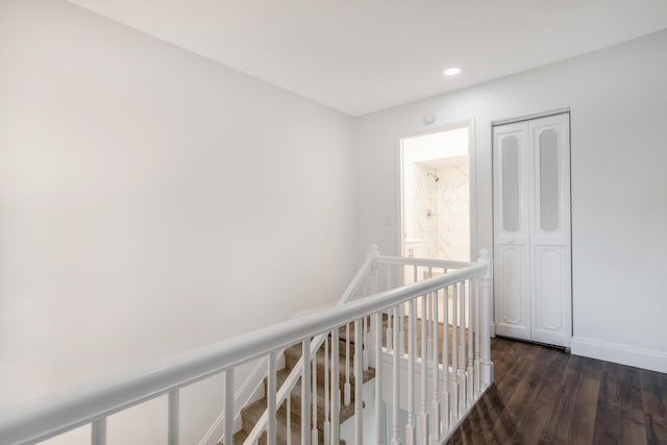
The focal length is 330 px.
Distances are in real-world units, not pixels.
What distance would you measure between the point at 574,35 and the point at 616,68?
0.51 metres

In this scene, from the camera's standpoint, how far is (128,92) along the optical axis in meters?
2.40

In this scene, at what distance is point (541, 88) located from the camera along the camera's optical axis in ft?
9.97

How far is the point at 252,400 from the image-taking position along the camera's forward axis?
311 cm

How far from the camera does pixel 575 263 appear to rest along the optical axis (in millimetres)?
2896

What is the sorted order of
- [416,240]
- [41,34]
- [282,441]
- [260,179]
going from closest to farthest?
[41,34], [282,441], [260,179], [416,240]

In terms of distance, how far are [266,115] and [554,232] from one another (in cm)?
296

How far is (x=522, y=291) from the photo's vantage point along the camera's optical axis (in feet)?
10.6

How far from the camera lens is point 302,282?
144 inches

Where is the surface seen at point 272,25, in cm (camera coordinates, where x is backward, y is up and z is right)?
(-239, 141, -44)

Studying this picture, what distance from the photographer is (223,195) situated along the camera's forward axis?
117 inches

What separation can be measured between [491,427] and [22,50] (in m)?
3.53

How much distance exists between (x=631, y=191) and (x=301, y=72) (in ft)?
9.62

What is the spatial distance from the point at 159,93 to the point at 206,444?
9.42 ft

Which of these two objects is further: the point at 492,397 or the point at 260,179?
the point at 260,179

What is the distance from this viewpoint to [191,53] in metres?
2.76

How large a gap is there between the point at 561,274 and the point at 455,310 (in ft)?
5.26

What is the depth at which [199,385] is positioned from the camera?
2.82m

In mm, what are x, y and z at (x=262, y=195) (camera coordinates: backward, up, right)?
(-3283, 266, -701)

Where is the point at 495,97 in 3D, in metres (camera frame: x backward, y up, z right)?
(-3.29, 1.23, 1.59)

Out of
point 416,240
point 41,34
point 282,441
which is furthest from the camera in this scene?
point 416,240

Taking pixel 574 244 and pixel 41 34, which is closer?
pixel 41 34

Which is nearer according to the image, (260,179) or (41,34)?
(41,34)
